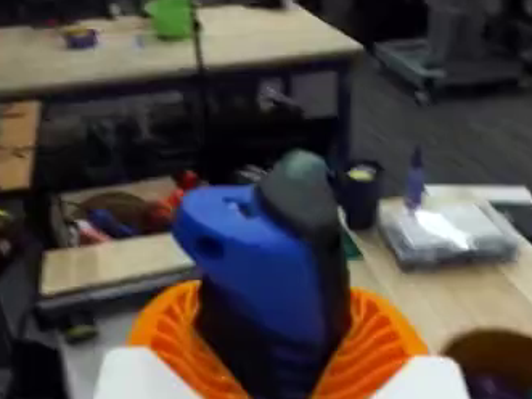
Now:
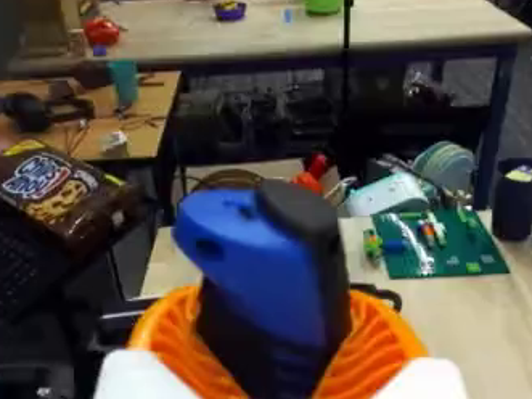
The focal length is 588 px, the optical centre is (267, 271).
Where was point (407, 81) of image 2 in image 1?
[261, 97]
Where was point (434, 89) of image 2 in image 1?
[287, 103]
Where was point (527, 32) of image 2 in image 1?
[359, 47]
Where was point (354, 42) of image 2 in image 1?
[208, 64]
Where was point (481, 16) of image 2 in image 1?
[317, 34]
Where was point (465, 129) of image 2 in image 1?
[316, 138]
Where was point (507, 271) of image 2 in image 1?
[361, 256]
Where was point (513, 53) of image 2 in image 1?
[350, 67]
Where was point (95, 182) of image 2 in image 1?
out of view
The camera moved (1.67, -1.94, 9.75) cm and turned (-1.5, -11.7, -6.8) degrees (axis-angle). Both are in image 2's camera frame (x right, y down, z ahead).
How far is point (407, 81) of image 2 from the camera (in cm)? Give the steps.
In image 1: (261, 97)
Lens distortion: small
With the camera's turn undone = (261, 97) rotated by (1.5, 11.7, 6.8) degrees = (405, 84)
Parallax in y = 84 - 81 = 3 px, too small to triangulate
Depth ≈ 248.9 cm
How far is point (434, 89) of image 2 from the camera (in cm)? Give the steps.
In image 1: (287, 103)
Lens distortion: small
With the camera's turn undone = (287, 103) rotated by (1.5, 11.7, 6.8) degrees = (432, 92)
Parallax in y = 92 - 89 = 3 px, too small to triangulate
Depth ≈ 243.8 cm
